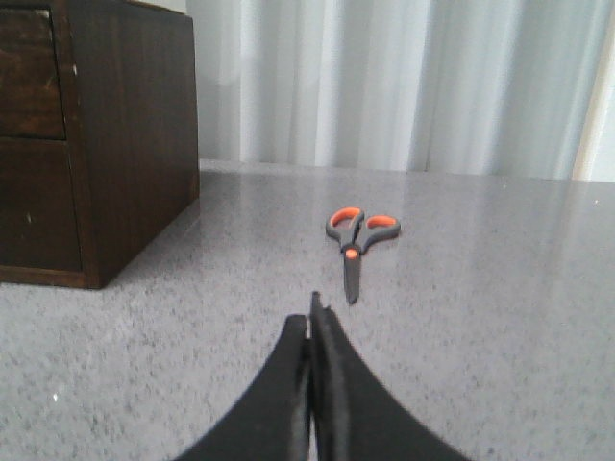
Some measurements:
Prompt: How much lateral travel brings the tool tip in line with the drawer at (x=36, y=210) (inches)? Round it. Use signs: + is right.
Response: -8

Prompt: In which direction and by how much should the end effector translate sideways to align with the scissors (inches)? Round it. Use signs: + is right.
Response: 2

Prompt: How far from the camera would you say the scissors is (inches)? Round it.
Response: 19

